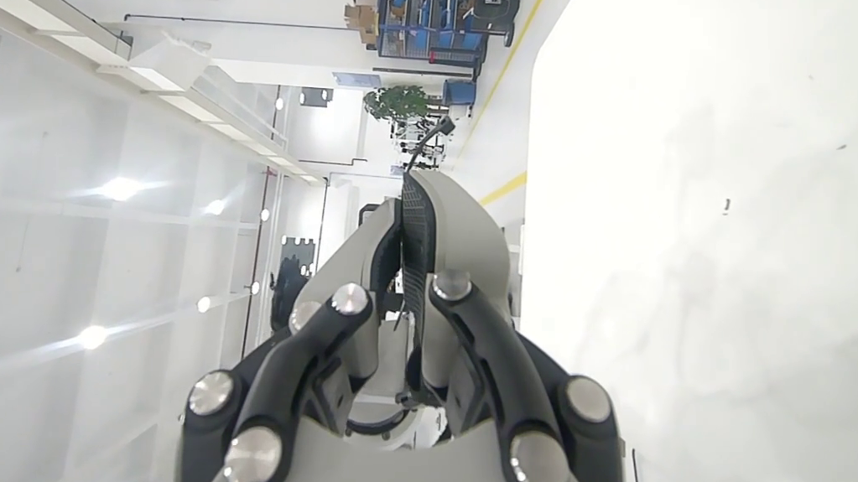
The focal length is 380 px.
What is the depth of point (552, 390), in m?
0.074
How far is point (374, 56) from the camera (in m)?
5.109
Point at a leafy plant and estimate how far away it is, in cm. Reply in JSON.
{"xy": [398, 102], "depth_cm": 584.0}
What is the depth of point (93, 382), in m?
4.972
